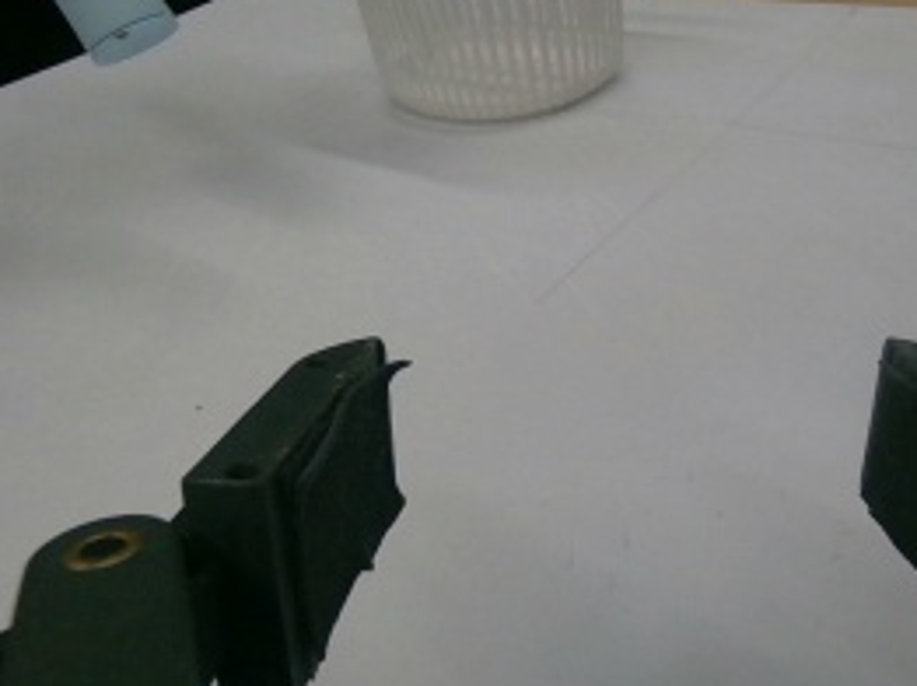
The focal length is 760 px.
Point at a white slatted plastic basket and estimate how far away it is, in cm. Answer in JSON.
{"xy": [491, 22], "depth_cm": 31.5}
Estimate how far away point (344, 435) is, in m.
0.08
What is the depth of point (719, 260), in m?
0.24
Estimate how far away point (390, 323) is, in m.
0.24
